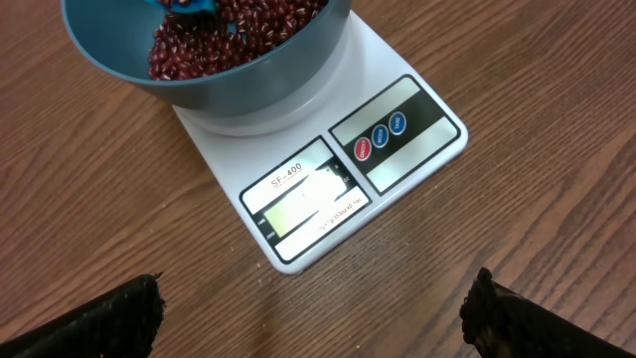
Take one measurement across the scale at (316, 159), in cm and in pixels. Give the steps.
Physical size ~ 15.2 cm
Edge pixels: (227, 196), (414, 69)
Apparent size = sqrt((414 - 227)**2 + (196 - 69)**2) = 226 px
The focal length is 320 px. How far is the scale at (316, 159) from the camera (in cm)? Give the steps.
Depth = focal length * physical size / apparent size = 320 * 15.2 / 226 = 21.5 cm
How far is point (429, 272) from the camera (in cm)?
19.7
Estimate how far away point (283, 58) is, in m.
0.148
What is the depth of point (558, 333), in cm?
6.4
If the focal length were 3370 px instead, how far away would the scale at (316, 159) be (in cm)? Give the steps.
Depth = focal length * physical size / apparent size = 3370 * 15.2 / 226 = 226.7 cm
